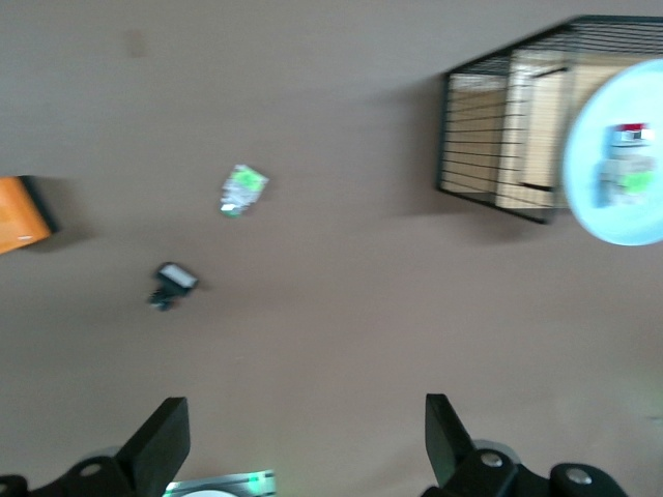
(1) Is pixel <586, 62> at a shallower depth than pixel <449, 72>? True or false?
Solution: True
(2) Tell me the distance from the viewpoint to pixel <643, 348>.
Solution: About 70.2 cm
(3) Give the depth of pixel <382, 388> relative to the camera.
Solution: About 65.1 cm
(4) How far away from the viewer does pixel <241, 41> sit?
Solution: About 48.5 cm
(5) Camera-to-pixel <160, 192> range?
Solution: About 51.9 cm
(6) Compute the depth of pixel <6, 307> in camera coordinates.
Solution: About 53.3 cm
